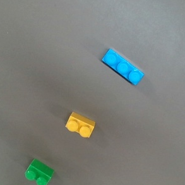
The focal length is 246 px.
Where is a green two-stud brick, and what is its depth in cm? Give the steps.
Location: (39, 173)
Opposite edges: (28, 166), (50, 180)
Apparent size = sqrt((50 - 28)^2 + (180 - 166)^2) = 26 px
Real size ≈ 6.5 cm
Distance from the camera = focal length * real size / apparent size = 246 * 6.5 / 26 = 61.5 cm
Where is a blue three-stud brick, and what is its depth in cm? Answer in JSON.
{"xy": [122, 66], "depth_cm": 52.4}
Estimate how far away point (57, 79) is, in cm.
59.7
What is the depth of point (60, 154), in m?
0.640
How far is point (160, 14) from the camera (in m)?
0.540
